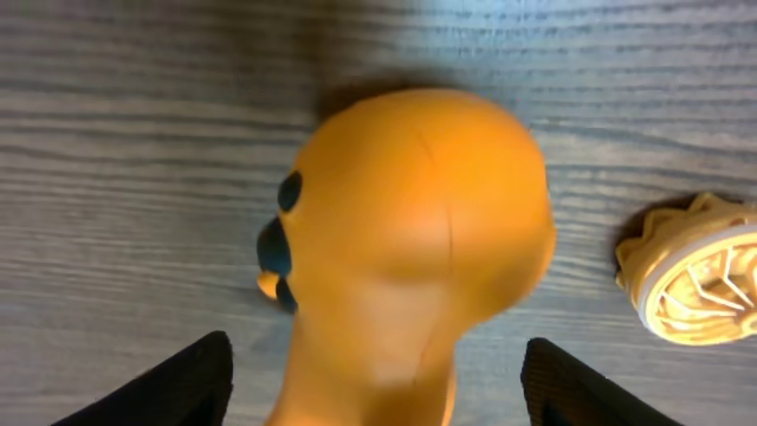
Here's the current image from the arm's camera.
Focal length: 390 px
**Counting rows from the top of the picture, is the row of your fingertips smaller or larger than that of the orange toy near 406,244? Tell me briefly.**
The row number is larger for the fingertips.

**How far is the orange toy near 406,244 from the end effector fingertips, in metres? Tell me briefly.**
Distance from the claw tips to the orange toy near 406,244 is estimated at 0.038 metres.

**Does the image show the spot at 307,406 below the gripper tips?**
Yes.

